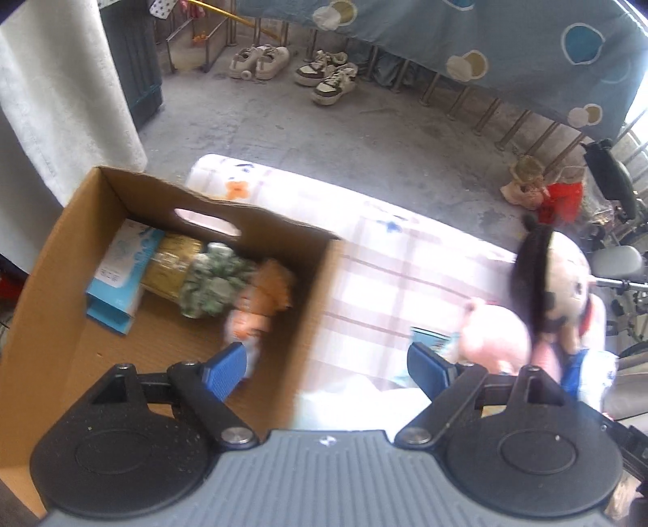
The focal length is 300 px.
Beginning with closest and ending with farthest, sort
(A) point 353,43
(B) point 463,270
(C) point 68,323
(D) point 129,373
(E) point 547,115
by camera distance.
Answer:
1. (D) point 129,373
2. (C) point 68,323
3. (B) point 463,270
4. (E) point 547,115
5. (A) point 353,43

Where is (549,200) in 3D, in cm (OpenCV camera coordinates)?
(100.6, -33.6, 106.2)

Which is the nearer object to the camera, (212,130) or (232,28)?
(212,130)

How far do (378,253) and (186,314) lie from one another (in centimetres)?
24.6

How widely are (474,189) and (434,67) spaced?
563mm

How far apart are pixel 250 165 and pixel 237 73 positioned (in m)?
1.049

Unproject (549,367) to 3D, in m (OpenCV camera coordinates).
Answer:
(0.305, 0.125, 0.316)

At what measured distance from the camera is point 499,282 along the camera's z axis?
1.309 feet

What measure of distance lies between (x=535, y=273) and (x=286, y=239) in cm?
30.6

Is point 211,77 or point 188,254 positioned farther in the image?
point 211,77

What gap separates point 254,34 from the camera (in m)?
1.191

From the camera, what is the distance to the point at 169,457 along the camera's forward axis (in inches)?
1.85

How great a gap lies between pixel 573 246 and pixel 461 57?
3.473 feet

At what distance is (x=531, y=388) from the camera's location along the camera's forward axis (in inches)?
3.04

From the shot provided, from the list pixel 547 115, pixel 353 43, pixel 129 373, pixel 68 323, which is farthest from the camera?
pixel 353 43

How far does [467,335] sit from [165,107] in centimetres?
132.7

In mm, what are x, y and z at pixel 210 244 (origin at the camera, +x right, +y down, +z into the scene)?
(-130, -35, 327)

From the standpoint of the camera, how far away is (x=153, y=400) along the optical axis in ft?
0.278

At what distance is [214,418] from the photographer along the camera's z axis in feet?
0.211

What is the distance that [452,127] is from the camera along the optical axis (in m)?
1.224

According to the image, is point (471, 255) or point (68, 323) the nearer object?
point (68, 323)

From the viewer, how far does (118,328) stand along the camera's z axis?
0.297 metres

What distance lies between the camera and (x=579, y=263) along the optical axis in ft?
1.017
